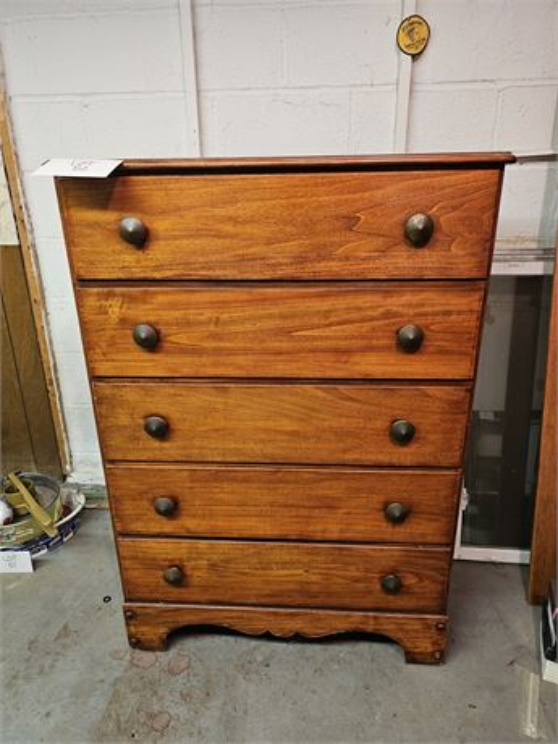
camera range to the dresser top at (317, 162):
131.8 centimetres
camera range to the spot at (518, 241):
188.8 centimetres
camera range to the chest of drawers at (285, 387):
148.6 centimetres
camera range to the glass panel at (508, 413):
199.3 centimetres
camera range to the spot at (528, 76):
175.7 centimetres
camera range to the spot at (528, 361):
195.1 centimetres
